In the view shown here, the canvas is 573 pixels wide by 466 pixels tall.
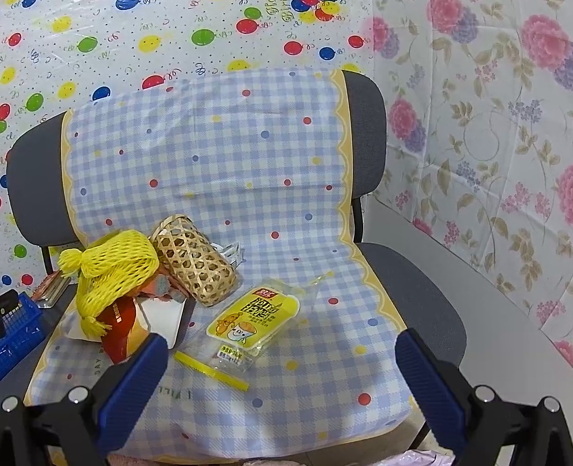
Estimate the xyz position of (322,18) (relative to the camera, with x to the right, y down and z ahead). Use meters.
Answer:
(0.097, -0.565, 0.577)

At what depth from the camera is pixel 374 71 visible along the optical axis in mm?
700

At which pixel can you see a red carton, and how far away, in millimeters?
(121,329), 324 millimeters

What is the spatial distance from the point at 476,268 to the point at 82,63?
1.007m

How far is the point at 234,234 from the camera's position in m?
0.558

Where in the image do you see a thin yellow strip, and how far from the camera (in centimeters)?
[210,370], 29.0 centimeters

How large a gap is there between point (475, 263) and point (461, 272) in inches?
2.10

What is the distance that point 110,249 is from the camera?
33.1 cm

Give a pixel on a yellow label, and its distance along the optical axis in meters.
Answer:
[254,320], 0.338 meters

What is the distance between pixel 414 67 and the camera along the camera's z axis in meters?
0.565

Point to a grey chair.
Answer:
(39,192)

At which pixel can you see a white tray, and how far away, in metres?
(165, 318), 0.351 metres

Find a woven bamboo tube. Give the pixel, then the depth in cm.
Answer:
[197, 265], 38.2 cm

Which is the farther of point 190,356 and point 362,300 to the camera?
point 362,300

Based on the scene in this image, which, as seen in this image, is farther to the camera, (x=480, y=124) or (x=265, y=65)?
(x=265, y=65)

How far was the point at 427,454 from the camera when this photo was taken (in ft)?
1.051

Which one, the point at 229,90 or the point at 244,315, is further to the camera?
the point at 229,90

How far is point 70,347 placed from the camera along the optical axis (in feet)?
1.055

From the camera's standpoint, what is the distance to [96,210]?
1.517 ft

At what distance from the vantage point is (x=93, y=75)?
17.70 inches

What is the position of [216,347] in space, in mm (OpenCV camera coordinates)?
(-90, 146, 333)

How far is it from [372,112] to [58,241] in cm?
71.2

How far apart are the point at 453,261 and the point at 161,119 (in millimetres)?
708
